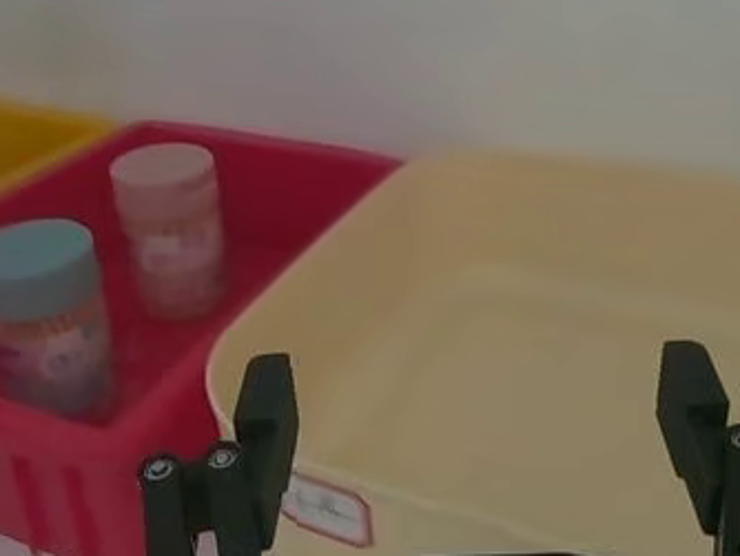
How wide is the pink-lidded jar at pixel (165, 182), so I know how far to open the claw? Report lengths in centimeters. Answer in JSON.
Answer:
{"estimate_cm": 4.4}
